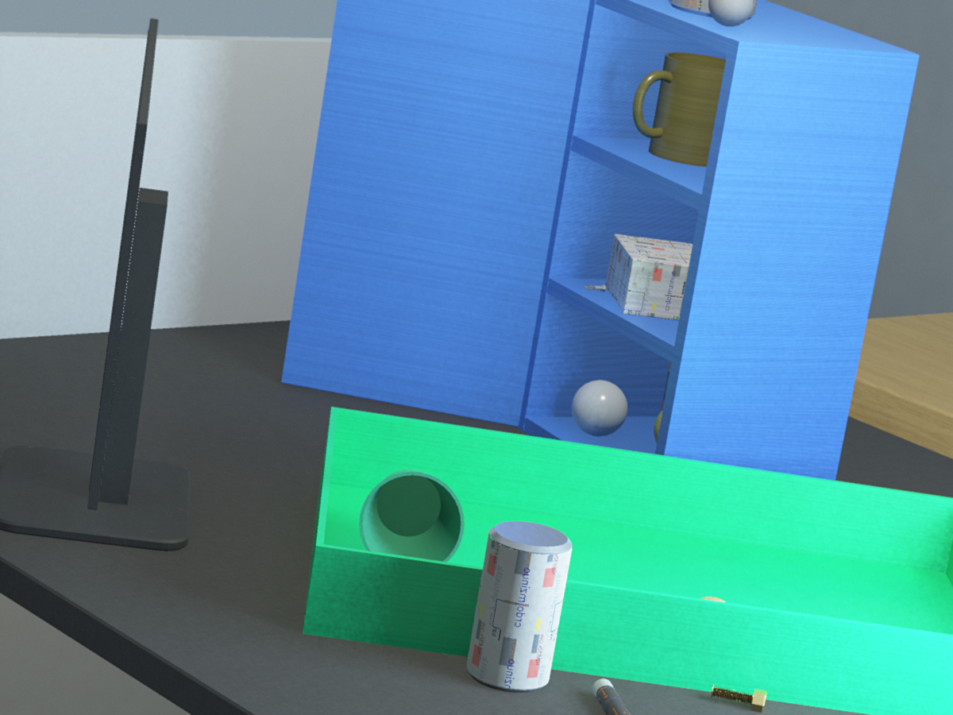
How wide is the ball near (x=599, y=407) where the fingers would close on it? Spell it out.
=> Six centimetres
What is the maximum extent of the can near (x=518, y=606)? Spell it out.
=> Thirteen centimetres
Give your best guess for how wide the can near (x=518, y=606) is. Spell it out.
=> Seven centimetres
